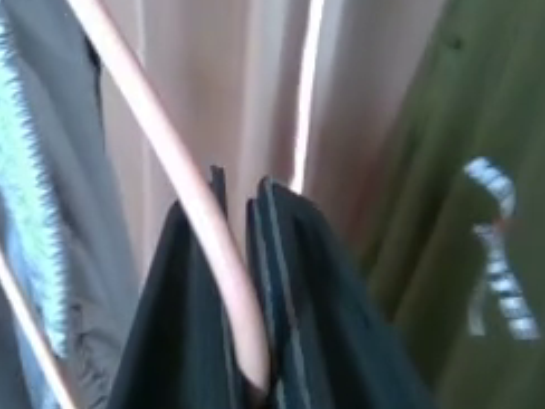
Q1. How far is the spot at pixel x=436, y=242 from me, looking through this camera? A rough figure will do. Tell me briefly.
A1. It's 66 cm away.

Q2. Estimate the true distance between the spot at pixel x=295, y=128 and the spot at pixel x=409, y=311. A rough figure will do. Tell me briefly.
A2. They're about 26 cm apart.

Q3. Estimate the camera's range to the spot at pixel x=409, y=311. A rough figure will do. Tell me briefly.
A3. Approximately 72 cm.

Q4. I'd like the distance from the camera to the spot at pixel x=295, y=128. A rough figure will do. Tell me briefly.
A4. It's 85 cm away.

